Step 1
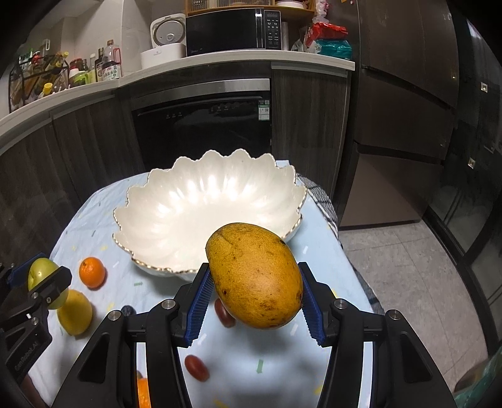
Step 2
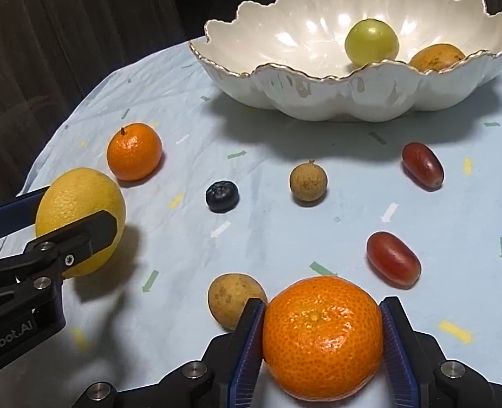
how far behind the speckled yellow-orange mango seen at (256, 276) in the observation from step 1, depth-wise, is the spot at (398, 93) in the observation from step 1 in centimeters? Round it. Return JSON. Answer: {"estimate_cm": 42}
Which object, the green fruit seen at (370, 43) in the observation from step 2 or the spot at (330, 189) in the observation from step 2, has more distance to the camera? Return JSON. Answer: {"estimate": "green fruit seen at (370, 43) in the observation from step 2"}
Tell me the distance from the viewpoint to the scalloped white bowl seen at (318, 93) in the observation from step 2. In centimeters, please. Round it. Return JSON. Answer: {"estimate_cm": 19}
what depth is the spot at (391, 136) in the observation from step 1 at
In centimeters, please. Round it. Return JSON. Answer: {"estimate_cm": 63}
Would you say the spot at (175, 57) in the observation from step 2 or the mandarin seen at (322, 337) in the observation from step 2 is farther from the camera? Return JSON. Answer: {"estimate": "spot at (175, 57) in the observation from step 2"}
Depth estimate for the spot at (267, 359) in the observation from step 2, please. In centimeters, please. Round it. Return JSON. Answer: {"estimate_cm": 10}
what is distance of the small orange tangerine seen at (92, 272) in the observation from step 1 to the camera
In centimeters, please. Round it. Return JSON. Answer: {"estimate_cm": 19}
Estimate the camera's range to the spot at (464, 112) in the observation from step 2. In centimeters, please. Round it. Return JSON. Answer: {"estimate_cm": 21}
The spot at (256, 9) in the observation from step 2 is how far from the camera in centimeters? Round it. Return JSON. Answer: {"estimate_cm": 34}
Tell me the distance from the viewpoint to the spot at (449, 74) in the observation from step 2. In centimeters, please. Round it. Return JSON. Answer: {"estimate_cm": 16}
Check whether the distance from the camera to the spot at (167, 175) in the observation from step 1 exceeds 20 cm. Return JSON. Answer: {"estimate": true}
